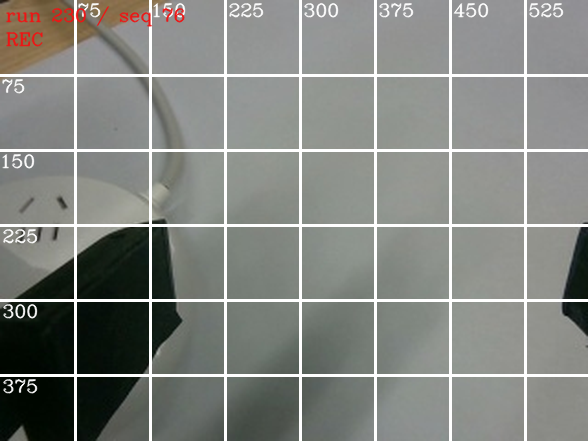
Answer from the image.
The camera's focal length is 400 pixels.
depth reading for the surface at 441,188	22.9 cm.
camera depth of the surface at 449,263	20.7 cm.
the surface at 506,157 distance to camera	24.2 cm.
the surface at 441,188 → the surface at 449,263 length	4.8 cm.
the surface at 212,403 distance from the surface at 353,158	14.9 cm.
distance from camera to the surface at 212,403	17.3 cm.
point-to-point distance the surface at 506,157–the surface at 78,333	25.1 cm.
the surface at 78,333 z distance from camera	6.4 cm.
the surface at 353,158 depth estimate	23.7 cm.
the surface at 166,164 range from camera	23.0 cm.
